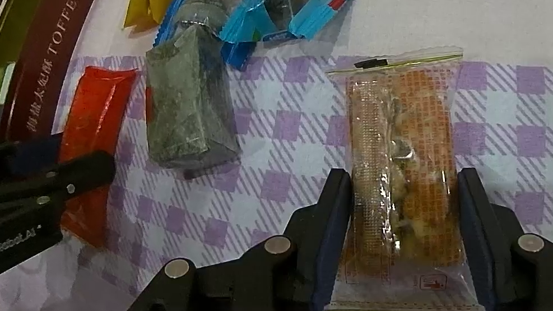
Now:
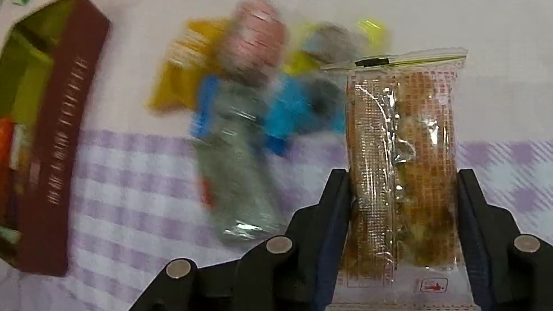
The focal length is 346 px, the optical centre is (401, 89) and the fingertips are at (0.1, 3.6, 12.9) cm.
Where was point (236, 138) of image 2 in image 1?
[188, 45]
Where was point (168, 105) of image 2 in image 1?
[145, 25]
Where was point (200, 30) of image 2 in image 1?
out of view
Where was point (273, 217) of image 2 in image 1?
[217, 136]
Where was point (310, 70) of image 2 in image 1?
out of view
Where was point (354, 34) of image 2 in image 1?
out of view
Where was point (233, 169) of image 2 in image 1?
[178, 77]
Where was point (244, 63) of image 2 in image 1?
out of view
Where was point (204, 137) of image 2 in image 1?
[158, 46]
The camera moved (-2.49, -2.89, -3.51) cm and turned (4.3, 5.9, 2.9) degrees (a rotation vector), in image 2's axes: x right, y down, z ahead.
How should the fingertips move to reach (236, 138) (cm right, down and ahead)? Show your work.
In image 1: (188, 45)
Lens distortion: too large to triangulate
Depth by eye ≈ 15.3 cm
Right of the camera ≈ -8.0 cm
Down from the camera ≈ 2.4 cm
Offset = (right, down, depth) - fingertips = (-8.0, 2.4, 15.3) - (0.1, 3.6, 12.9) = (-8.1, -1.2, 2.4) cm
Between the fingers? no
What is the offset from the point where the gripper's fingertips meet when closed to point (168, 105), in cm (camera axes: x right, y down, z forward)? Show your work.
In image 1: (145, 25)
Lens distortion: too large to triangulate
Depth by eye ≈ 17.9 cm
Right of the camera ≈ -14.4 cm
Down from the camera ≈ 1.0 cm
Offset = (right, down, depth) - fingertips = (-14.4, 1.0, 17.9) - (0.1, 3.6, 12.9) = (-14.5, -2.6, 5.0) cm
Between the fingers? no
